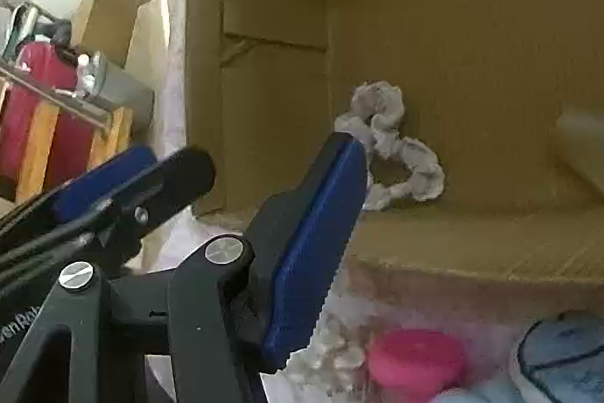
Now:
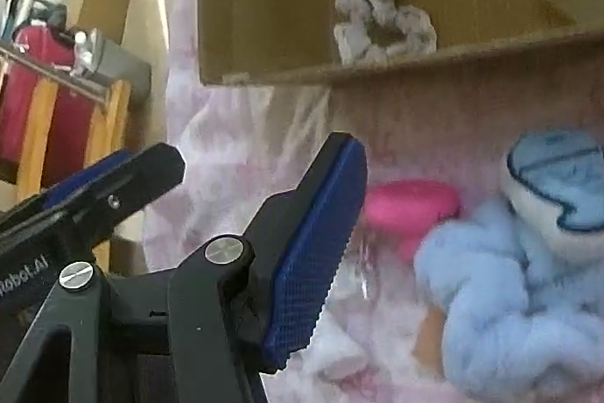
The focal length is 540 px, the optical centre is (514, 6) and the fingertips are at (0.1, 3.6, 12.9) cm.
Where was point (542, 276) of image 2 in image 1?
out of view
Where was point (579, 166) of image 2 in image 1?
[593, 370]
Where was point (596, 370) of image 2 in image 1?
out of view
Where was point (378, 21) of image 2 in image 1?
[381, 154]
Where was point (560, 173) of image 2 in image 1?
[573, 378]
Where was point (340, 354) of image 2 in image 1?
out of view
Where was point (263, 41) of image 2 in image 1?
[255, 166]
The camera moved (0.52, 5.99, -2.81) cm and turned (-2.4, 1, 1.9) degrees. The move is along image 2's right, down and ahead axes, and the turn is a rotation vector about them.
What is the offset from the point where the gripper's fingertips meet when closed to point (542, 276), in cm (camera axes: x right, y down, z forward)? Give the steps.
In image 1: out of view, so can't triangulate
Depth ≈ 18.5 cm
Right of the camera ≈ 1.1 cm
Down from the camera ≈ 10.1 cm
From the fingertips = (right, down, depth) − fingertips = (1.1, 10.1, 18.5) − (0.1, 3.6, 12.9) = (1.0, 6.5, 5.6) cm
Between the fingers? no
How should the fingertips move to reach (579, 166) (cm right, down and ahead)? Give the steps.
In image 1: (593, 370)
Lens distortion: too large to triangulate
Depth ≈ 18.8 cm
Right of the camera ≈ 2.4 cm
Down from the camera ≈ 5.8 cm
From the fingertips = (right, down, depth) − fingertips = (2.4, 5.8, 18.8) − (0.1, 3.6, 12.9) = (2.3, 2.2, 5.9) cm
Between the fingers? no
